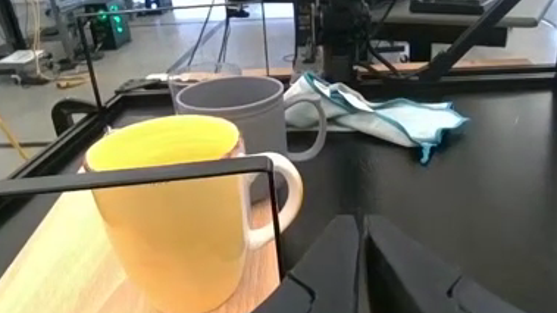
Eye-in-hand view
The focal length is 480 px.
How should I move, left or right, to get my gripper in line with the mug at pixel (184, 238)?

left

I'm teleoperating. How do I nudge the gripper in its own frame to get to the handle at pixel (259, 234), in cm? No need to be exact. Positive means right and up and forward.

(-5, -10, 18)

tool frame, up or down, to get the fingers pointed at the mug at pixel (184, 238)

down

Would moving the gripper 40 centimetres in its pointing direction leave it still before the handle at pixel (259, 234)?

no

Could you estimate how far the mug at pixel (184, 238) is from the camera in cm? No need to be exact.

25

